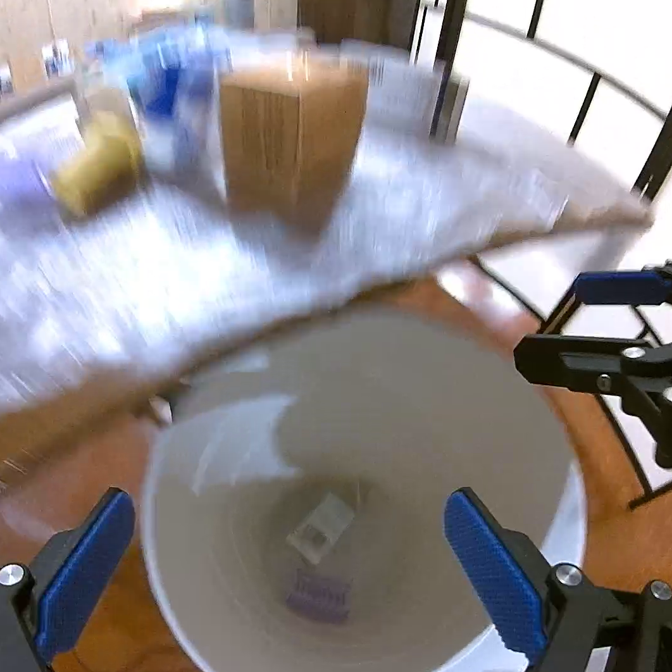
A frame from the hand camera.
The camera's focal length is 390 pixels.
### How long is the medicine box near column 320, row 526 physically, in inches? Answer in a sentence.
Judging from the image, the medicine box near column 320, row 526 is about 2.9 inches long.

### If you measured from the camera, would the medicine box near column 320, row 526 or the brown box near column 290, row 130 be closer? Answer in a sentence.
From the camera's viewpoint, the closer of the medicine box near column 320, row 526 and the brown box near column 290, row 130 is the brown box.

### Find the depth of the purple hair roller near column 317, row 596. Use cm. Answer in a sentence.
Looking through the camera, the purple hair roller near column 317, row 596 is about 36.5 centimetres away.

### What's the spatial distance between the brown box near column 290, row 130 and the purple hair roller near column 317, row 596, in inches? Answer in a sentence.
distance from the brown box near column 290, row 130 to the purple hair roller near column 317, row 596 is roughly 15.6 inches

